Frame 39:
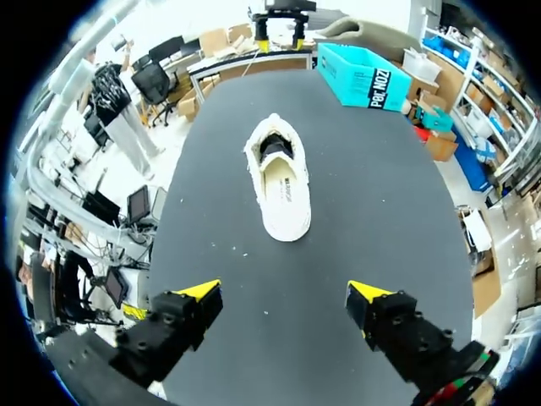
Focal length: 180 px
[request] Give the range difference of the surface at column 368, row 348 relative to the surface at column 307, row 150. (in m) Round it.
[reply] -0.17
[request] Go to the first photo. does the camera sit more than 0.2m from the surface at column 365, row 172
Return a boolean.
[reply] true
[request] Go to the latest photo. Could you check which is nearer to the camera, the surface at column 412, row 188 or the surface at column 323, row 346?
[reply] surface at column 323, row 346
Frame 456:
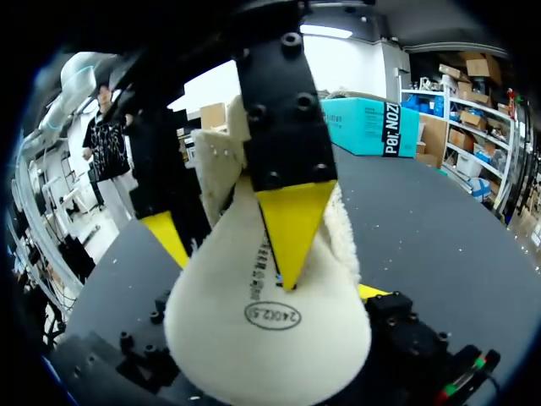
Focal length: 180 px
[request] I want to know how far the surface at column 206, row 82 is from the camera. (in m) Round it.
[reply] 2.21
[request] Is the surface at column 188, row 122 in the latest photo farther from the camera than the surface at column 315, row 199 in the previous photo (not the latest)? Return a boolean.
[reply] true
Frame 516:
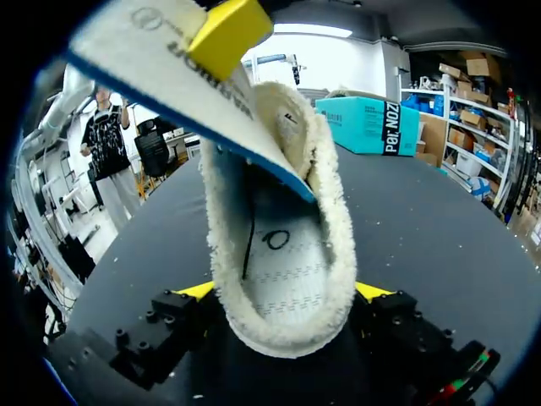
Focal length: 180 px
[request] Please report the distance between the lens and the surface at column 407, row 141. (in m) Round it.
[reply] 0.37
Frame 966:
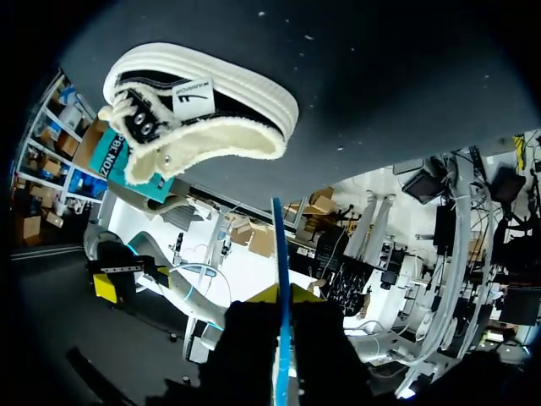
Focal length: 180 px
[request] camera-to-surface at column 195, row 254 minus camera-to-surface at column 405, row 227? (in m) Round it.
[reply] 0.65
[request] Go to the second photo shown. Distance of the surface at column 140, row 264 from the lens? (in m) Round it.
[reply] 0.14
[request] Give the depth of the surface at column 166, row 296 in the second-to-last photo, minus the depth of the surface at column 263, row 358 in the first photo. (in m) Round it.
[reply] -0.15
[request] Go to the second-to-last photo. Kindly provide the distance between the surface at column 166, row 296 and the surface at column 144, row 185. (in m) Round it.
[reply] 3.52
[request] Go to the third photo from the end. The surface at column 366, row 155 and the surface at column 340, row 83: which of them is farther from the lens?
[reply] surface at column 340, row 83
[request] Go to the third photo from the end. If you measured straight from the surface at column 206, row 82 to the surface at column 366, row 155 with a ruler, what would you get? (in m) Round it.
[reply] 3.20
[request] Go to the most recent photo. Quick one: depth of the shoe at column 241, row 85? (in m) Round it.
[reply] 0.12
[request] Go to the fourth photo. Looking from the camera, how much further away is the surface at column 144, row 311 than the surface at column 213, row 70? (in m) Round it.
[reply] 2.14
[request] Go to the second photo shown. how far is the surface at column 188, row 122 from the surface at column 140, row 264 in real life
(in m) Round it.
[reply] 3.23
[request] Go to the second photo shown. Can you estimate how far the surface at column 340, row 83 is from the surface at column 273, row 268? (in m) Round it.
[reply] 3.72
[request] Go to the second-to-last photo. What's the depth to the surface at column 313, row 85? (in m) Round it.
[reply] 2.56
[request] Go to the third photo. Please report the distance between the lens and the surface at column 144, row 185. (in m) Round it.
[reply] 2.49
